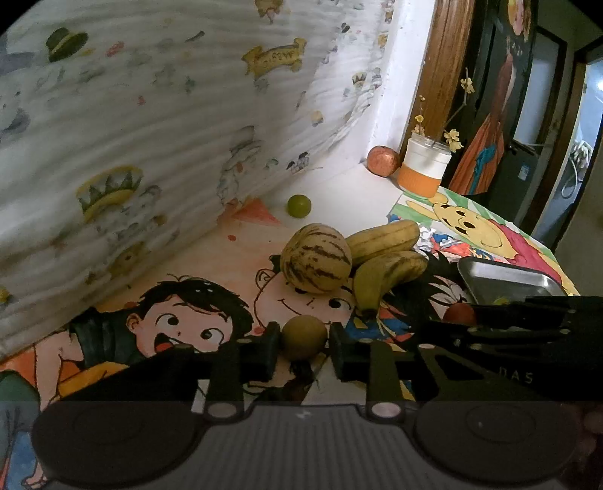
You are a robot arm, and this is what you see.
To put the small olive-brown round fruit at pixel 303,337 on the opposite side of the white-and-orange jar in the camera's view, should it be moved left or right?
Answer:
right
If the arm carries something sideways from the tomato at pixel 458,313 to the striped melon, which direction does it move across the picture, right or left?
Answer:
left
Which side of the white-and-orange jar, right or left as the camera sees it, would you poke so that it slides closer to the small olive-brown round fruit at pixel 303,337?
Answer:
right
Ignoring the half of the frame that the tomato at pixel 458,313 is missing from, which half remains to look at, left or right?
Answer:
right
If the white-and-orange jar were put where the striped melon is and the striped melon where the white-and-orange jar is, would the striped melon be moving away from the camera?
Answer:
yes
